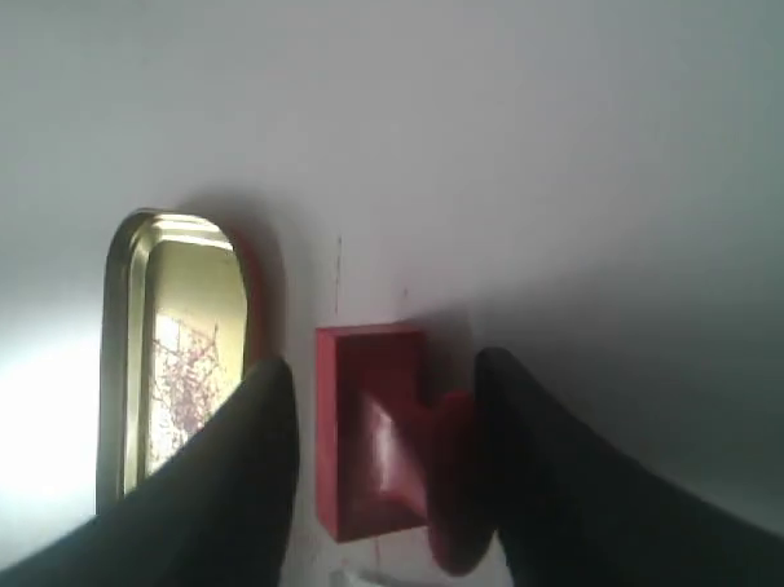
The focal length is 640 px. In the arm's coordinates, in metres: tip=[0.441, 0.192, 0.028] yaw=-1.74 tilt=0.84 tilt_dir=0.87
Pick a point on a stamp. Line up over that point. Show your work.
Stamp: pixel (377, 432)
Spot straight below the gripper: (367, 417)
Error right in the image ≈ 0.003 m
Error up in the image ≈ -0.002 m
Image right, in the arm's axes = (cos(yaw), sin(yaw)) = (cos(-1.74), sin(-1.74)) = (-0.168, -0.986)
Image up, in the arm's axes = (-sin(yaw), cos(yaw)) = (0.986, -0.168)
Move = error right × image right + error up × image up = 0.003 × (-0.168, -0.986) + (-0.002) × (0.986, -0.168) = (-0.002, -0.003) m
New position = tip + move = (0.441, 0.192) + (-0.002, -0.003) = (0.439, 0.189) m
Distance to move = √((-0.002)² + (-0.003)²) = 0.004 m
Already lined up (within 0.02 m)? 0.004 < 0.02, so yes
